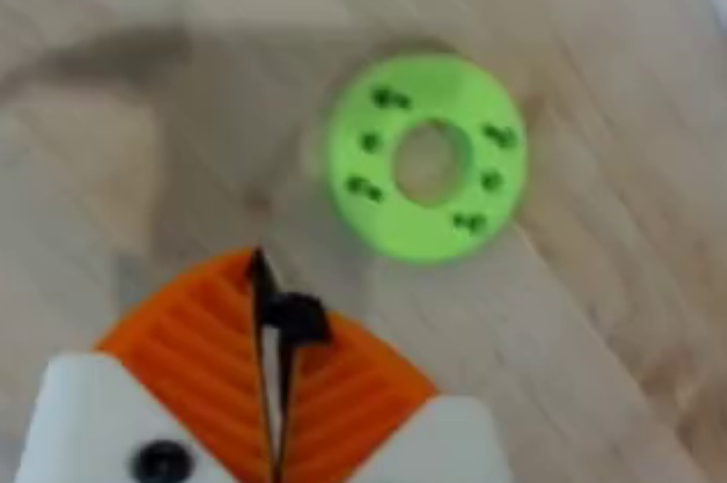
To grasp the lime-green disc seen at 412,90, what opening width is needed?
9 cm
